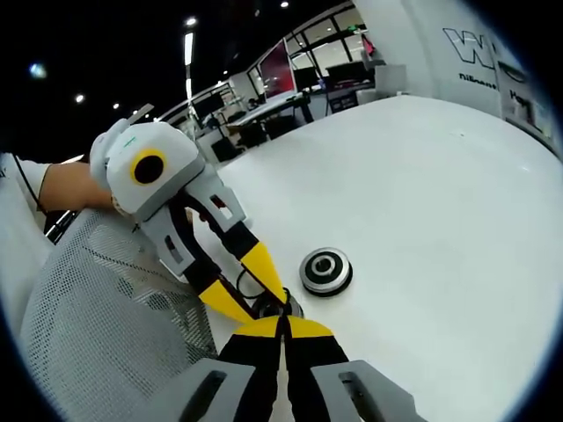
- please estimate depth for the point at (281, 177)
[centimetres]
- Maybe 33.5 cm.
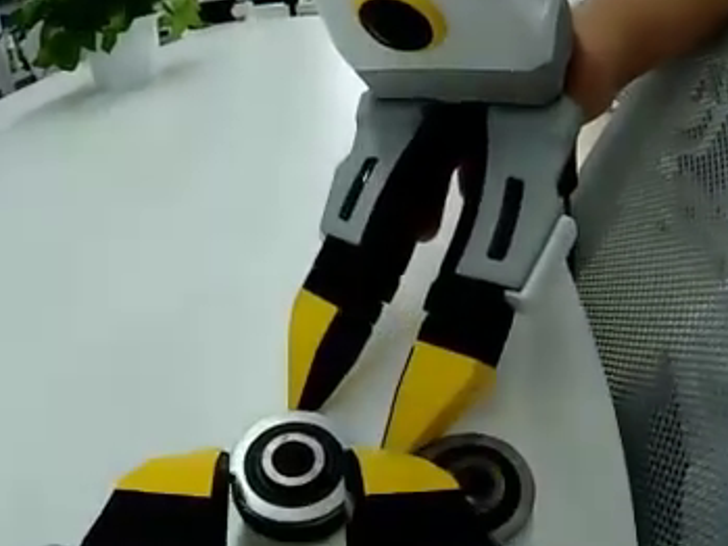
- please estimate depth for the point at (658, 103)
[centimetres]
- Maybe 21.8 cm.
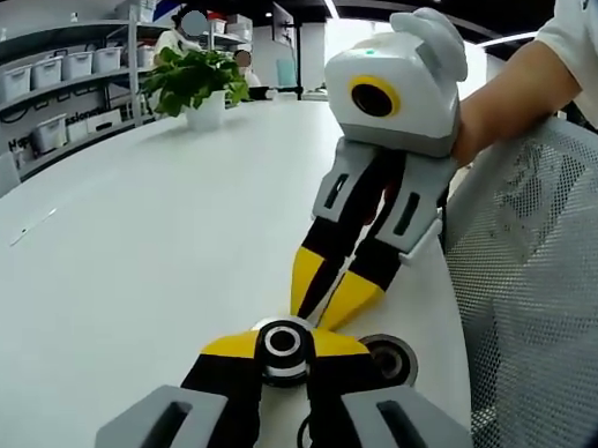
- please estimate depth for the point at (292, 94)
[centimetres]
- Maybe 197.3 cm.
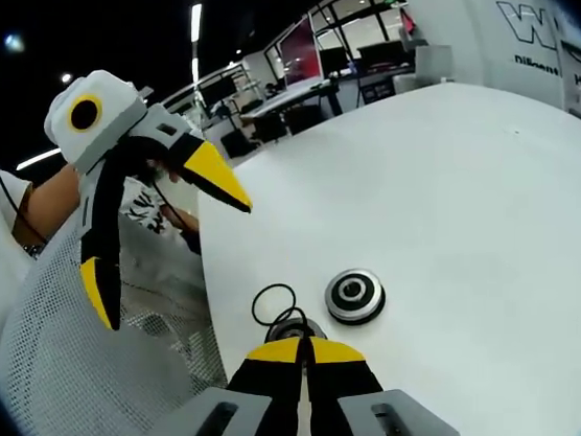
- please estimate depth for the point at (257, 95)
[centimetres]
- Maybe 385.0 cm.
